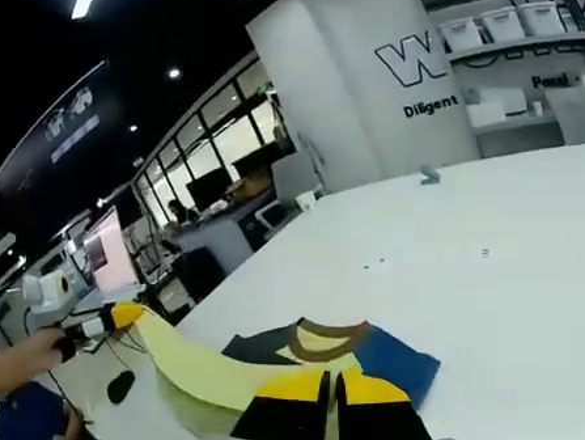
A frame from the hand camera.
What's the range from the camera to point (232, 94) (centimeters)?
Point (232, 94) sits about 385.8 centimeters away.
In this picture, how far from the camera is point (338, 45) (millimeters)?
Close to 2353 millimeters.
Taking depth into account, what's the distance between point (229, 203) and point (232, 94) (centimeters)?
roughly 222.9 centimeters
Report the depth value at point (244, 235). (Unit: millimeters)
Looks like 2344 millimeters.
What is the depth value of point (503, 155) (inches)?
It's about 71.9 inches away.
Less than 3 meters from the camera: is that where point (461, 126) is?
yes
